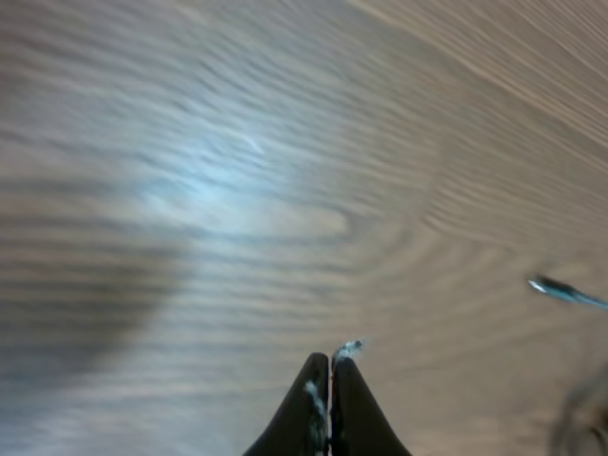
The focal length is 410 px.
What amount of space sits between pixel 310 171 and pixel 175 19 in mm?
74

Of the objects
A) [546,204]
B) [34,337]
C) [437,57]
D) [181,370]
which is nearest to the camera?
[34,337]

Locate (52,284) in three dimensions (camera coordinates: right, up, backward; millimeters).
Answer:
(-80, -18, -137)

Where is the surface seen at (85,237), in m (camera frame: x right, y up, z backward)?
(-0.071, -0.003, -0.139)

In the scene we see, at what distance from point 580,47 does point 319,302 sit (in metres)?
0.24

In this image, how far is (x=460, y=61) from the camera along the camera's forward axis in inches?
8.12

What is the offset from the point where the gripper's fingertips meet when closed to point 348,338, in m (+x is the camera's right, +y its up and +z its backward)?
(0.016, -0.021, -0.106)

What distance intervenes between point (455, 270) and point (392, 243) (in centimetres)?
5.3

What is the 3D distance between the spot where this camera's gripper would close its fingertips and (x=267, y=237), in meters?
0.08

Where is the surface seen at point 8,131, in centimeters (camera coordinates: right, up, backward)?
(-8.5, 2.8, -12.5)

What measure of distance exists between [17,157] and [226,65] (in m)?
0.07

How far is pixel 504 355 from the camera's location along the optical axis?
0.27 m

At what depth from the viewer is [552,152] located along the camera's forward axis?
259 mm

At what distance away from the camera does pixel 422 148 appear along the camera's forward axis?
0.20 meters

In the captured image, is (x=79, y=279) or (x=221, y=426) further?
(x=221, y=426)

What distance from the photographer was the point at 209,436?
0.570 ft

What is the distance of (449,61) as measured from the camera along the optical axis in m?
0.20

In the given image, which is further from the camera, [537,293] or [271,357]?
[537,293]

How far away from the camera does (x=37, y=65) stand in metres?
0.13

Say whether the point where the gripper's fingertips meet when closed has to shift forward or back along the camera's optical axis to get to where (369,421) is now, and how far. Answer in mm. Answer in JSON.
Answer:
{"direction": "back", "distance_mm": 33}

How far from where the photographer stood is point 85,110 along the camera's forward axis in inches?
5.26

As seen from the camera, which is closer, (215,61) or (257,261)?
(215,61)

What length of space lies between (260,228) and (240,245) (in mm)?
10

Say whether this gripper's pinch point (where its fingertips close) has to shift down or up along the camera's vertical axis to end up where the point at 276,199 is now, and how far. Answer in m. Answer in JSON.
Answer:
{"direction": "up", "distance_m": 0.046}

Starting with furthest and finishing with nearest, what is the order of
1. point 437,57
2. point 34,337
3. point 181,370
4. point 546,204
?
point 546,204, point 437,57, point 181,370, point 34,337

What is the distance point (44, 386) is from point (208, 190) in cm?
8.4

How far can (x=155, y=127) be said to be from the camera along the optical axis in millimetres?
144
